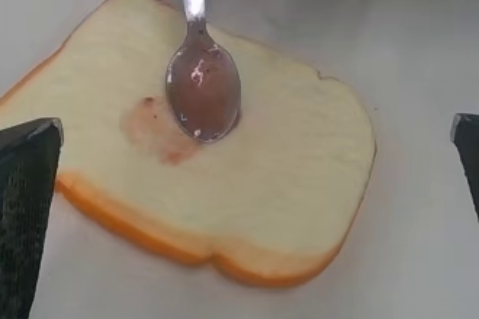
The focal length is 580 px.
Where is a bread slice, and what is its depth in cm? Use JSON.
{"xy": [259, 203], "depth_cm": 20.5}
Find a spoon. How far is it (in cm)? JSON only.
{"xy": [203, 84], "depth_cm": 22.4}
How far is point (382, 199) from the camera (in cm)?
22.3
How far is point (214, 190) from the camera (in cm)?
20.7
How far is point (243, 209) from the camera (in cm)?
20.2
